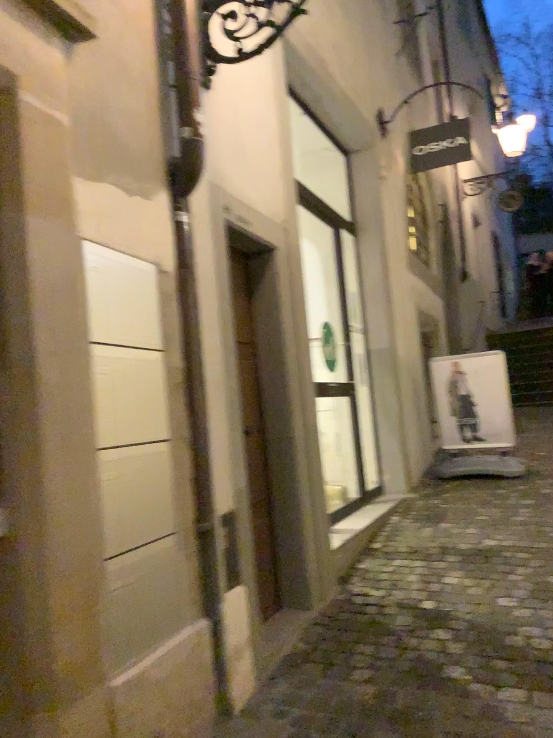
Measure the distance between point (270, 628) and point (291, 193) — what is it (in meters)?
2.30

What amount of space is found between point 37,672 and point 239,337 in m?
1.63

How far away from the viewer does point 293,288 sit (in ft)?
11.2

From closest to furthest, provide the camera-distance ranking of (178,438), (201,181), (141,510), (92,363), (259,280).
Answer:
(92,363)
(141,510)
(178,438)
(201,181)
(259,280)

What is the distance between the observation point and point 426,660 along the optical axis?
2.52 m

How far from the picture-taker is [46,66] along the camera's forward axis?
174 centimetres

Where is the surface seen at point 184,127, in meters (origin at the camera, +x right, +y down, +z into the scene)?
(-0.36, -0.92, 2.40)

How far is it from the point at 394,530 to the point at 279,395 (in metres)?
1.56

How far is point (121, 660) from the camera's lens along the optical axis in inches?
69.4

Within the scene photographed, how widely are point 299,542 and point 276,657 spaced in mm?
663

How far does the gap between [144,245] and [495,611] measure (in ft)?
7.60

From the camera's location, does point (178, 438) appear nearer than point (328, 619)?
Yes

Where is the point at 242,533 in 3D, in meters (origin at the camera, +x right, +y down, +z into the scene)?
(-0.14, 0.70, 2.51)

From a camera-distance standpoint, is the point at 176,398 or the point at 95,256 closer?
the point at 95,256

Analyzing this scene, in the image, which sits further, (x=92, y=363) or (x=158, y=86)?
(x=158, y=86)

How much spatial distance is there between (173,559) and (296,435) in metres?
1.35

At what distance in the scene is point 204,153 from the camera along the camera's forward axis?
256 cm

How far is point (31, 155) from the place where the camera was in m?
1.67

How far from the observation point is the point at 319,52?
4242 mm

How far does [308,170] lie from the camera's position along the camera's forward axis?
4.78 m

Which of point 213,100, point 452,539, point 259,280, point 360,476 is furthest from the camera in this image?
point 360,476

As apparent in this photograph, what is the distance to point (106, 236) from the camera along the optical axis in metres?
1.92

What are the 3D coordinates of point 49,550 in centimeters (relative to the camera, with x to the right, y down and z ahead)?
(-58, 49, 158)
